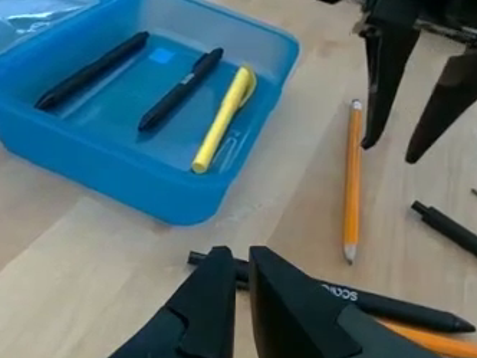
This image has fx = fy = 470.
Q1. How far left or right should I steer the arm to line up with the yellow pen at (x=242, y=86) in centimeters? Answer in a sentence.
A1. The lateral offset of the yellow pen at (x=242, y=86) from the gripper fingertips is 2.2 centimetres right.

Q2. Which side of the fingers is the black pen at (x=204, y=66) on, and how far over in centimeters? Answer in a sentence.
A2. Centering the tool tip on the black pen at (x=204, y=66) calls for a sideways translation of 0.3 centimetres left.

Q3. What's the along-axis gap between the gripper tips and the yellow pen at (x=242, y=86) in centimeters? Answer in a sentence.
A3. Ignoring sideways offset, the yellow pen at (x=242, y=86) is ahead of the fingertips along the tool axis by 22.0 centimetres.

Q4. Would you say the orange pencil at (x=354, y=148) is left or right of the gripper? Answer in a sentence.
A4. In this image, the orange pencil at (x=354, y=148) sits on the gripper's right.

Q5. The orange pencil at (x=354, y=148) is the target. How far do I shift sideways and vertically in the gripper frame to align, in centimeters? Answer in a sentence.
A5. Aligning the claw with the orange pencil at (x=354, y=148) in the gripper's frame takes 10.0 centimetres right and 3.5 centimetres down.

